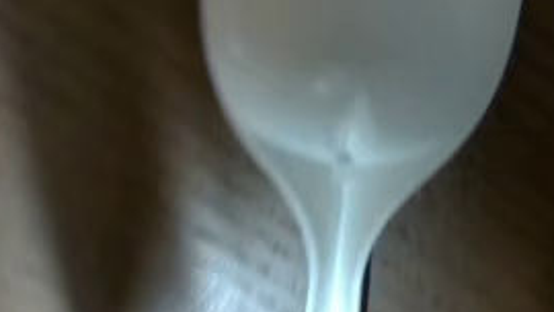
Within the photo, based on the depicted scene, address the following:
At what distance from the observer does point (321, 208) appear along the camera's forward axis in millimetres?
89

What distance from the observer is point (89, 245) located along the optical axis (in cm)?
9.8

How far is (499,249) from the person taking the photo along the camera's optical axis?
0.295 ft

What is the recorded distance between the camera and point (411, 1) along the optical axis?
8.1cm

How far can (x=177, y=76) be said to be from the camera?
0.289 ft

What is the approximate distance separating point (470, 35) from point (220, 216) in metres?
0.041

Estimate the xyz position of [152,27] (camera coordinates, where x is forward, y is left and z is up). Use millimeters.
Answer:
(86, 15, 15)

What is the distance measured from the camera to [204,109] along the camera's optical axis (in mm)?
89

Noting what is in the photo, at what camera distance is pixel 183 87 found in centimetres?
8.8

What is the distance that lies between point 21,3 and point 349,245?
0.051 metres

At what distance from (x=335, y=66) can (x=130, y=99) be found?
0.088 ft

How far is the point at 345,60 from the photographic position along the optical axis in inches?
3.32

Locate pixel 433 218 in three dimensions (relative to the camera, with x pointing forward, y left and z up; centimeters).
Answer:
(9.0, -2.2, -0.9)

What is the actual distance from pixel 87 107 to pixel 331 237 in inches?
1.41

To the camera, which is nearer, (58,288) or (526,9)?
(526,9)

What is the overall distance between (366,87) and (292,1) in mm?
14

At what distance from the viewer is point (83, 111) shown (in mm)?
91

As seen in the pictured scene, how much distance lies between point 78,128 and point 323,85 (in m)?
0.033

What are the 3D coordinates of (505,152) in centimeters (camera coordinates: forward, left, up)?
(8.5, -3.0, 0.0)
